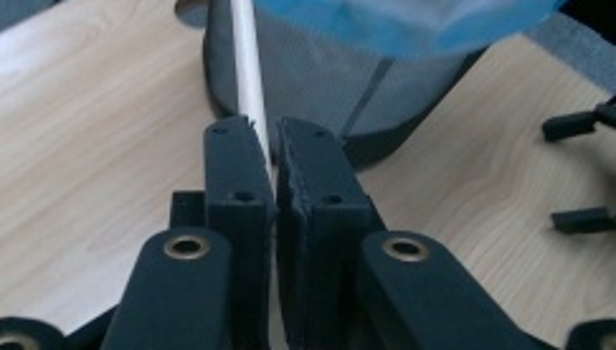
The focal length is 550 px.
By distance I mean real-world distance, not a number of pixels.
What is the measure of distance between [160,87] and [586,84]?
0.42 m

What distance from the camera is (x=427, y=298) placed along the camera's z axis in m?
0.07

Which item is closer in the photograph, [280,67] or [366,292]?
[366,292]

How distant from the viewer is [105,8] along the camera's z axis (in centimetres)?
48.4

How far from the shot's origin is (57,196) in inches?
15.05

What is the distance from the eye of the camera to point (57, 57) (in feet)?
1.46

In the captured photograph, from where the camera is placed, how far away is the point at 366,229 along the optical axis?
0.279ft

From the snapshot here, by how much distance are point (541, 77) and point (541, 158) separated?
0.10 m

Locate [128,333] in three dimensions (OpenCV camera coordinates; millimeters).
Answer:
(-20, 18, 58)

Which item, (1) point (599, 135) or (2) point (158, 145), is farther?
(1) point (599, 135)

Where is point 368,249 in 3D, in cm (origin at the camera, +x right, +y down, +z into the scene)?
(0.8, 1.0, 7.8)

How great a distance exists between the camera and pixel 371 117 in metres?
0.40

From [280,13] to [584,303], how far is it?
1.116 feet

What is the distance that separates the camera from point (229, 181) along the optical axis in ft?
0.29

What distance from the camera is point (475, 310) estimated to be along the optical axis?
0.07m

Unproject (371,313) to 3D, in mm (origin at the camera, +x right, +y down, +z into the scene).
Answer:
(8, 18, 74)

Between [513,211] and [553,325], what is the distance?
95 millimetres

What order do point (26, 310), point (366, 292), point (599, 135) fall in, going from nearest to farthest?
point (366, 292)
point (26, 310)
point (599, 135)

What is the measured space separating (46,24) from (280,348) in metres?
0.46

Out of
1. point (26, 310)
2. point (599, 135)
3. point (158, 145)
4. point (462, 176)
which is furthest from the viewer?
point (599, 135)

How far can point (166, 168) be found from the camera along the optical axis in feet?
1.37

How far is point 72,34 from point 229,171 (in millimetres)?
434

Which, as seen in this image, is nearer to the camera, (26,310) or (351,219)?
(351,219)
